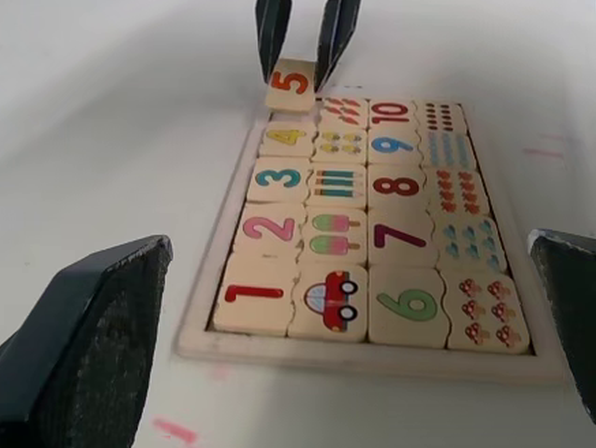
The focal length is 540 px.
Which of the spot at <94, 176> and the puzzle board at <205, 340> is the camera farther from?

It would be the spot at <94, 176>.

I'd like to know how much farther the spot at <81, 68> is than the spot at <203, 365> from where the camera is.

by 0.190 m

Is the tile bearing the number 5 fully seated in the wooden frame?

No, it is not.

Which is farther out, the spot at <228, 141> or the spot at <458, 193>?

The more distant is the spot at <228, 141>.

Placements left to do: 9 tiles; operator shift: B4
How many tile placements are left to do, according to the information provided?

9 tiles

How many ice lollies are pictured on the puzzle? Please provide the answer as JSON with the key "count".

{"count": 2}

How far off is the puzzle board at <205, 340> from the spot at <94, 176>?

About 0.123 m, straight-line.

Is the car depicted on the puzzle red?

Yes, it is red.

